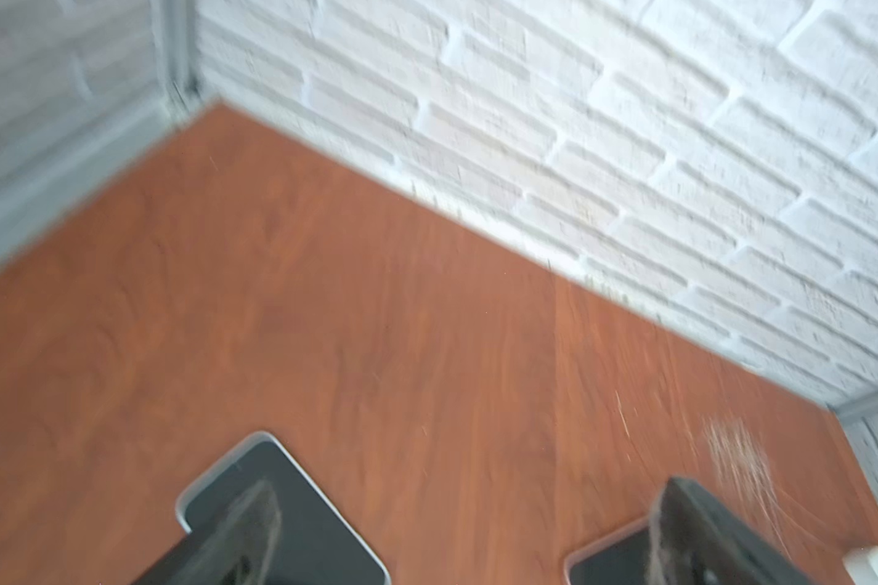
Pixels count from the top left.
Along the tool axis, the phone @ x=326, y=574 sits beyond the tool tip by 0.10 m.
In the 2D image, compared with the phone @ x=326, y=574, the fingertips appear higher.
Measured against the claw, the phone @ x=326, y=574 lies left.
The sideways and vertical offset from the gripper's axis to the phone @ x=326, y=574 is 0.10 m left and 0.23 m down.
